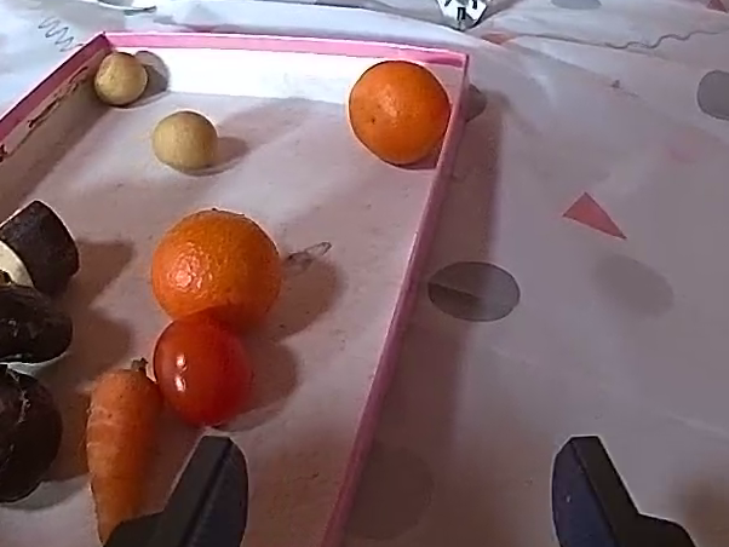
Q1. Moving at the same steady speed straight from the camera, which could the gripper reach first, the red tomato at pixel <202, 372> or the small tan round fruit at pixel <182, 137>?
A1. The red tomato

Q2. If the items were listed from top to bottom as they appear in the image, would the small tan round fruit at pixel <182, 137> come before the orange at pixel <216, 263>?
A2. Yes

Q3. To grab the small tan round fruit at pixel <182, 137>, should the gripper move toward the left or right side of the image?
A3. Left

